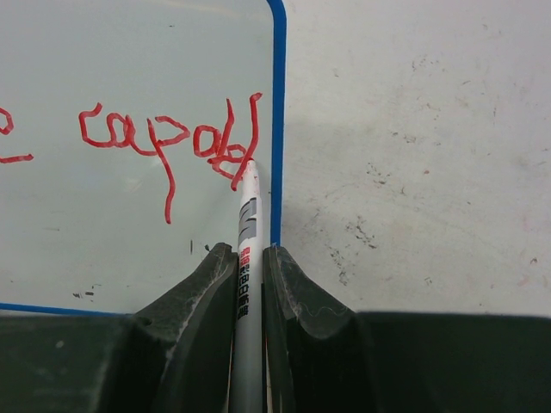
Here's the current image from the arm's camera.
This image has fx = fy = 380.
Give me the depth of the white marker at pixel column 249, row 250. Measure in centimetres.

I'd estimate 13.7 cm.

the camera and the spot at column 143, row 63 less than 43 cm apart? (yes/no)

Yes

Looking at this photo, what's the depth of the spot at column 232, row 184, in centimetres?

Roughly 21.3 cm.

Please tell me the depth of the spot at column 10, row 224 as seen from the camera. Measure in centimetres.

Looks like 23.0 cm.

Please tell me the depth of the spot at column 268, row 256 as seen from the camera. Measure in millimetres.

Maybe 123 mm.

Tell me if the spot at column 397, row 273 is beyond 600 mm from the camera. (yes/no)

No

